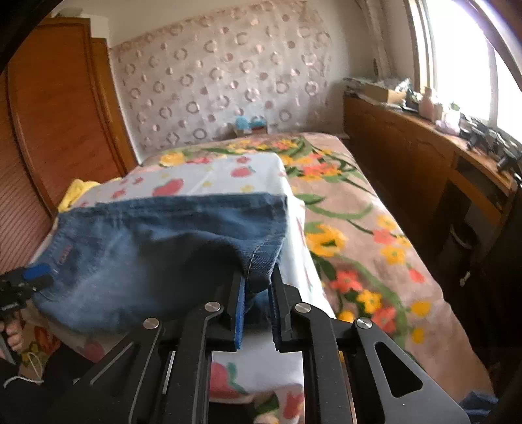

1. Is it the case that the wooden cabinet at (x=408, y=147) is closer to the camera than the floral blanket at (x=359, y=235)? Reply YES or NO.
NO
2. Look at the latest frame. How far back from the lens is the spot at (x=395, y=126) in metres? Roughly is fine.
About 1.01 m
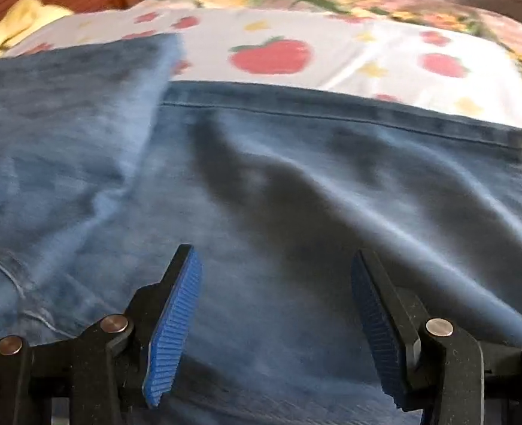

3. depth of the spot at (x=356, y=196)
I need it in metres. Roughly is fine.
About 0.20 m
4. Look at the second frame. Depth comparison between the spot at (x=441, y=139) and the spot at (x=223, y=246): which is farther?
The spot at (x=441, y=139)
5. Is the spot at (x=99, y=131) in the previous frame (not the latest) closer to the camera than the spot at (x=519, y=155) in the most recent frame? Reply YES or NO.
NO
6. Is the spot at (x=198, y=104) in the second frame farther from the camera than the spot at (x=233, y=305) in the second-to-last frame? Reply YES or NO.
YES
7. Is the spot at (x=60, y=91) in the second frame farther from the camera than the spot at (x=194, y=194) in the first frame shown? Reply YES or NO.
NO
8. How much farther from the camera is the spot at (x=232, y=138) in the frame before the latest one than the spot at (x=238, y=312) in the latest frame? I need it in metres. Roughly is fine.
1.86 m
